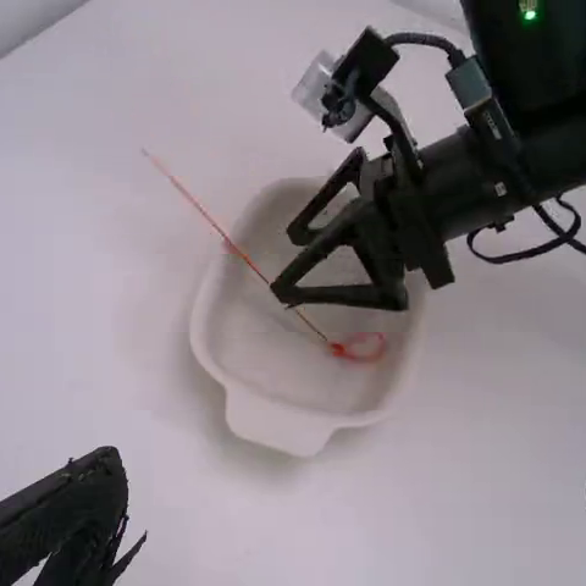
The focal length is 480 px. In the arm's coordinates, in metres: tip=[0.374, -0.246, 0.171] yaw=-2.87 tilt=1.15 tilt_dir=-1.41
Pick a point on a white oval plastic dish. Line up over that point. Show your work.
White oval plastic dish: pixel (267, 424)
Where the gripper would land: below the picture
Gap right in the picture ≈ -0.013 m
Gap up in the picture ≈ 0.076 m
Picture right, in the arm's axes = (cos(yaw), sin(yaw)) = (cos(-2.87), sin(-2.87)) = (-0.963, -0.268)
Picture up, in the arm's axes = (-sin(yaw), cos(yaw)) = (0.268, -0.963)
Move = gap right · picture right + gap up · picture up = -0.013 · (-0.963, -0.268) + 0.076 · (0.268, -0.963) = (0.033, -0.070) m
Goal = tip + move = (0.374, -0.246) + (0.033, -0.070) = (0.407, -0.316) m
Length of the move = √(0.033² + (-0.070)²) = 0.077 m
Already lined up (within 0.02 m)? 0.077 ≥ 0.02, so no
